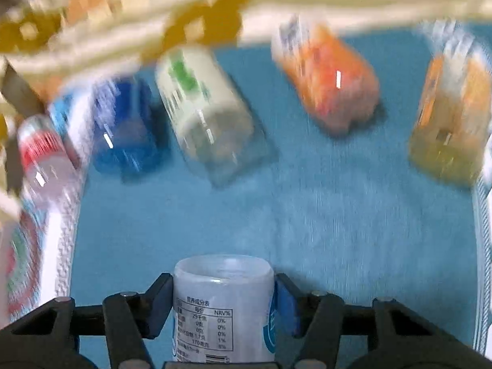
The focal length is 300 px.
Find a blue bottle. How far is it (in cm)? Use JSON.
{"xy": [126, 149], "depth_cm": 25.1}
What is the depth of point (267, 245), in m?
0.228
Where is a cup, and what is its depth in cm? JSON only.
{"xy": [224, 314], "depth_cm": 11.8}
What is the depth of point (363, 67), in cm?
17.6
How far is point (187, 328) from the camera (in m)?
0.123
